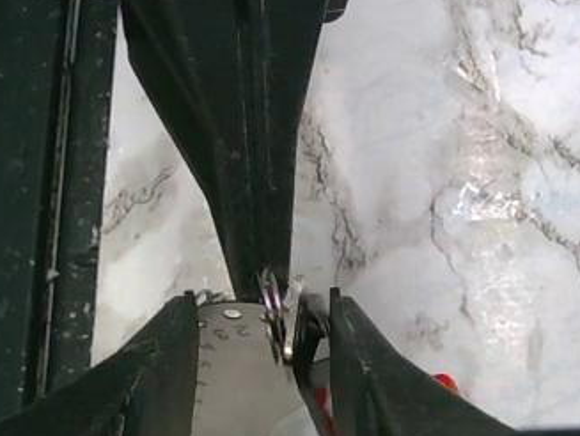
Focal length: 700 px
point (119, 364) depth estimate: 10.6 cm
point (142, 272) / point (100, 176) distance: 5.4 cm
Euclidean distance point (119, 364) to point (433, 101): 22.9 cm
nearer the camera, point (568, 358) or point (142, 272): Point (568, 358)
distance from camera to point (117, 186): 31.9 cm
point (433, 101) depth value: 30.4 cm
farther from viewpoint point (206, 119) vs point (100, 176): Point (100, 176)
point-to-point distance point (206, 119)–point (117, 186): 18.9 cm
